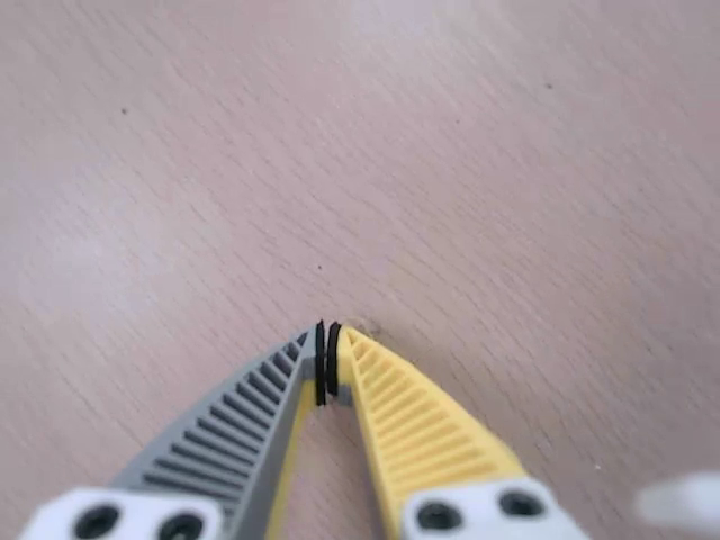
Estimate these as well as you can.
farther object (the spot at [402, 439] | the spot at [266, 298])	the spot at [266, 298]
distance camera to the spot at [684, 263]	13.5 centimetres
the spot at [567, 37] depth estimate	13.8 centimetres
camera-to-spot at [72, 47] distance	14.1 centimetres
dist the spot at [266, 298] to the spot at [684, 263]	11.1 centimetres
